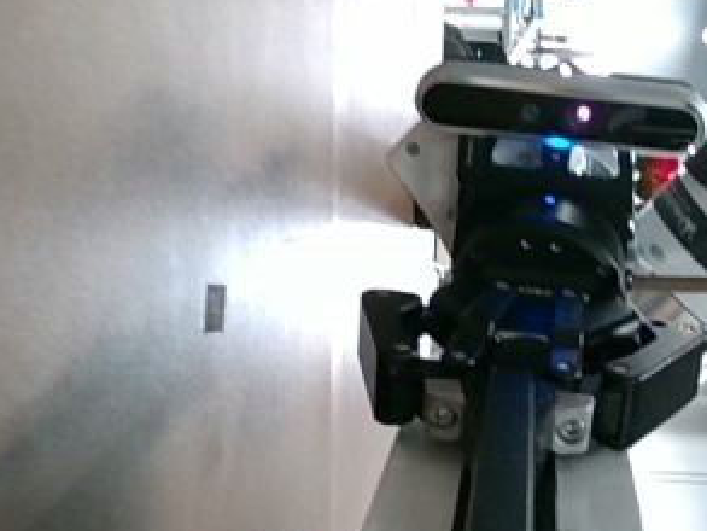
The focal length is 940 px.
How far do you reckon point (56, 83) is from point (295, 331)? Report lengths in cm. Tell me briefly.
The vector from point (56, 83) to point (295, 331) has a length of 35.8 cm.
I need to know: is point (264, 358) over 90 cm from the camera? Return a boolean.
false
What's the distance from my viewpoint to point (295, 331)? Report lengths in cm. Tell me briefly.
The depth of point (295, 331) is 65.0 cm.
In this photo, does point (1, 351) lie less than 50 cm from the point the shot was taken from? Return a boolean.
true
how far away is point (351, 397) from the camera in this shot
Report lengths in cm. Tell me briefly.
From the lens, point (351, 397) is about 87.6 cm away.
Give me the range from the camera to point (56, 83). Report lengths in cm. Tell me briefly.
Point (56, 83) lies at roughly 31.2 cm from the camera.
